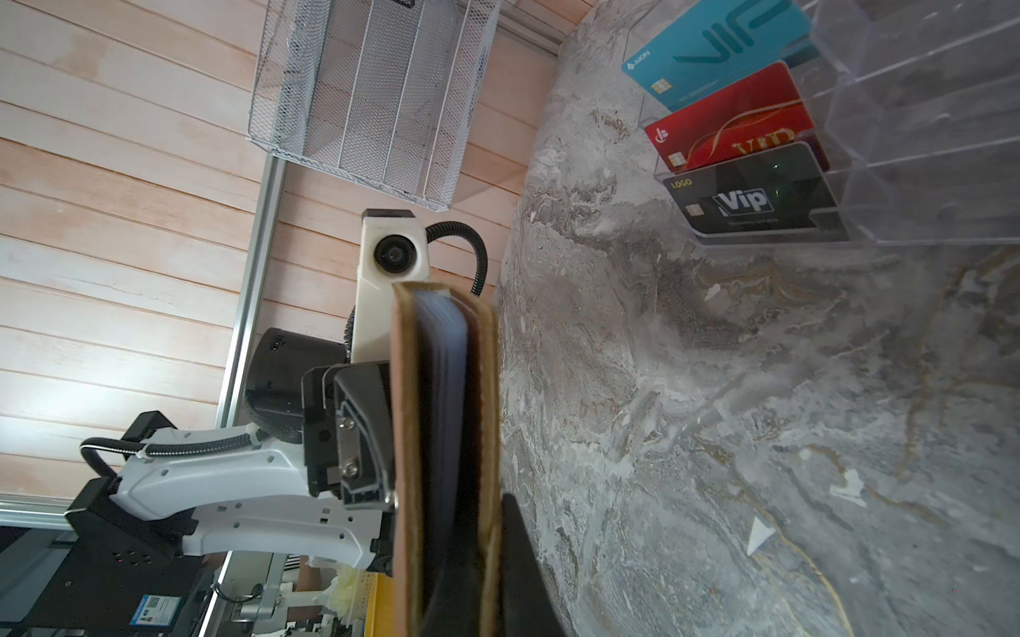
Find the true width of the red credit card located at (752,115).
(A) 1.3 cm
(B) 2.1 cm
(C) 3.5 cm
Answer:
C
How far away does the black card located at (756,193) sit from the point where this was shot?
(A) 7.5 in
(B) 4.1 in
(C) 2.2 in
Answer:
A
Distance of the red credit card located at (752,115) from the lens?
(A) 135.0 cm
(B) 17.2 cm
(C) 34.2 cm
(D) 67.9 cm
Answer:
B
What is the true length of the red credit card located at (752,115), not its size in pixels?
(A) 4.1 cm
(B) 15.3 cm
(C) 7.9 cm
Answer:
C
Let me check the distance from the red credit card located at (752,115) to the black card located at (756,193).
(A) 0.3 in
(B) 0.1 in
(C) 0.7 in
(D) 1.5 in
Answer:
D
